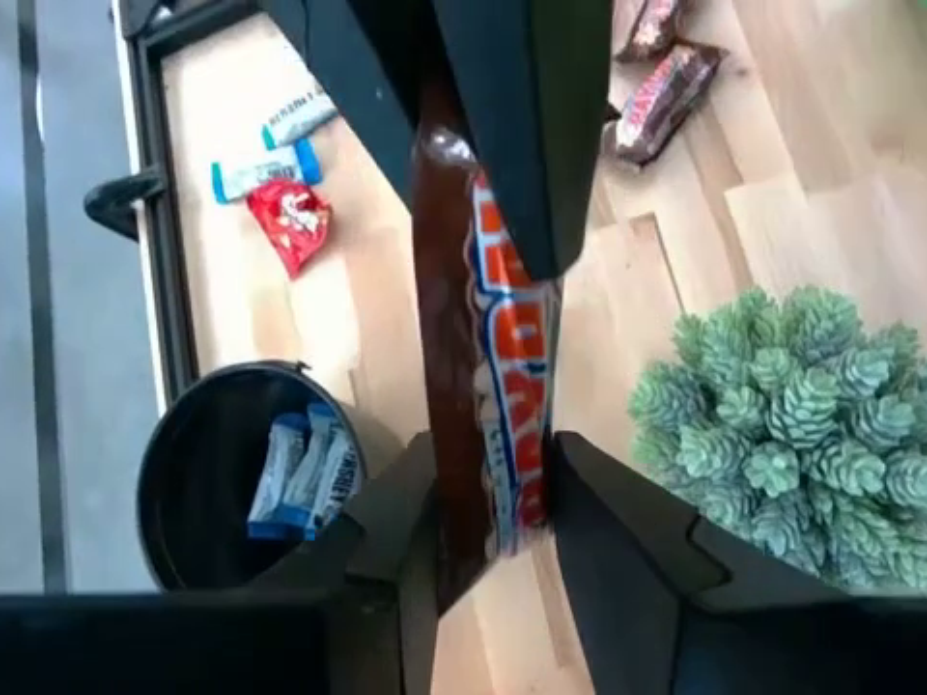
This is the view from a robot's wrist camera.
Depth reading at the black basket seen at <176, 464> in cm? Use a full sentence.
Relative to the camera, the black basket seen at <176, 464> sits at a depth of 37.9 centimeters.
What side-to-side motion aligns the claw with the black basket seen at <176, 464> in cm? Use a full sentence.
The left-right offset of the black basket seen at <176, 464> with respect to the end effector is 17.3 centimeters to the left.
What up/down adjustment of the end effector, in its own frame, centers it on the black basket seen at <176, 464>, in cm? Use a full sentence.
The up/down offset of the black basket seen at <176, 464> from the tool axis, in the tool frame, is 13.7 centimeters down.
